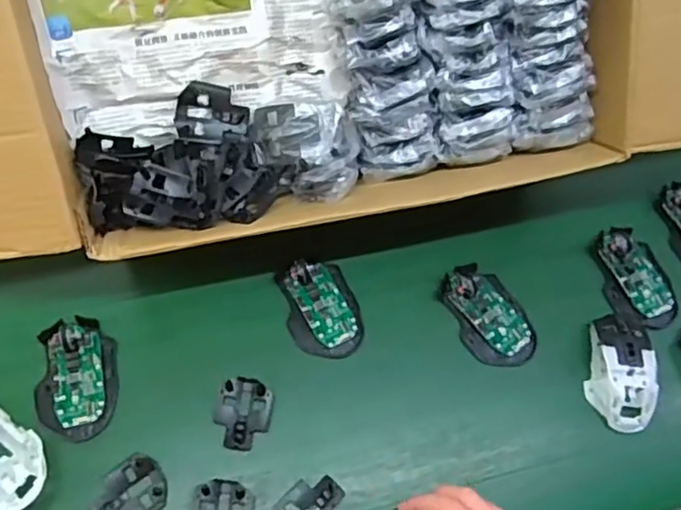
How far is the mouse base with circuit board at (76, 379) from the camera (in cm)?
60.4
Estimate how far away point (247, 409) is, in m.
0.597
